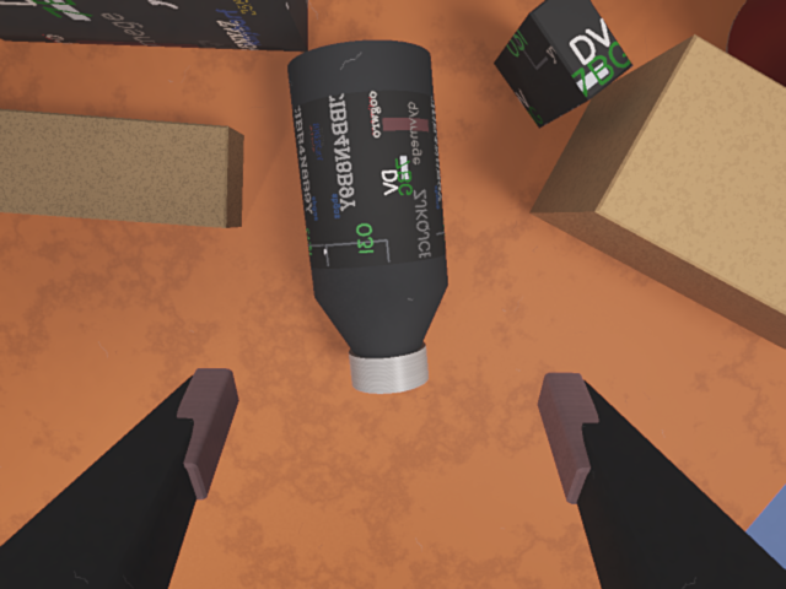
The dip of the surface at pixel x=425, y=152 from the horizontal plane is 51 deg.
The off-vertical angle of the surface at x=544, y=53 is 0 deg.
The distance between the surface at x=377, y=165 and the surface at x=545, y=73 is 7 centimetres.
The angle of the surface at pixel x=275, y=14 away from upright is 0 deg.
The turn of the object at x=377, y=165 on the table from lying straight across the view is 85 deg.
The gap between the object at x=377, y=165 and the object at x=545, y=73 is 3 centimetres.
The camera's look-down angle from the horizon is 81 deg.
